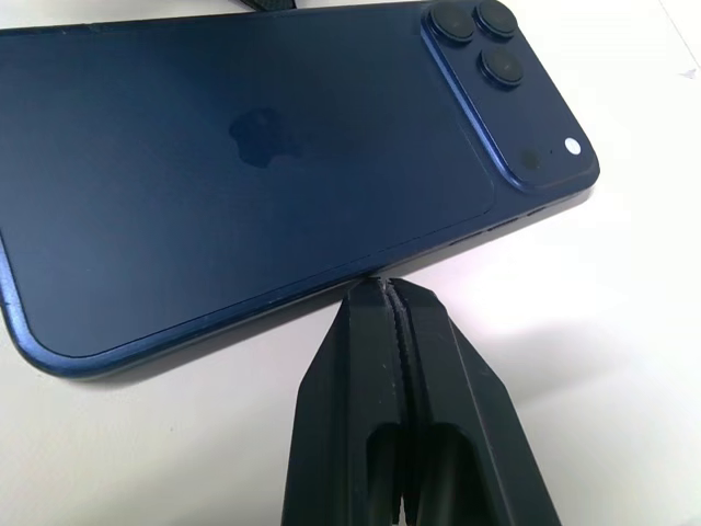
Report the depth value at the spot at x=547, y=401.
Roughly 10.8 centimeters.
Report the depth value at the spot at x=100, y=397.
Roughly 8.3 centimeters.
Report the depth value at the spot at x=490, y=151.
Roughly 12.0 centimeters.
